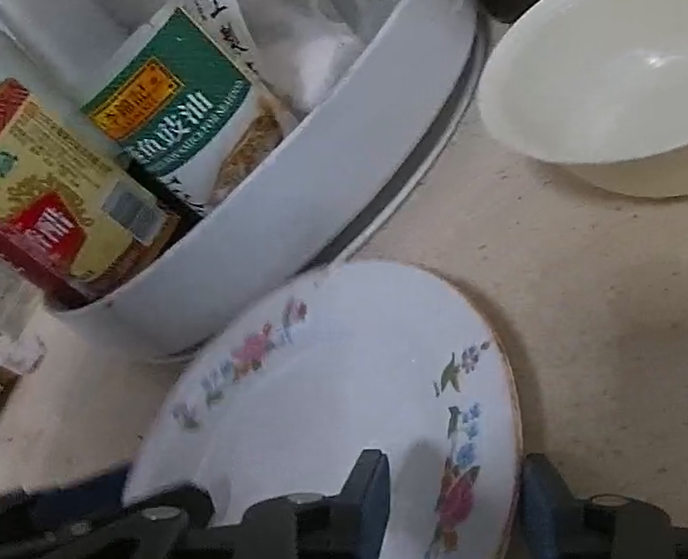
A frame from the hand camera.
| Euclidean distance the surface at (440, 531) to the surface at (592, 255) | 10.2 cm. |
| the surface at (82, 49) depth | 22.9 cm. |
| the surface at (592, 255) distance from lens | 19.7 cm. |
| closer to camera (the surface at (668, 348) vs the surface at (258, 225)) | The surface at (668, 348). |
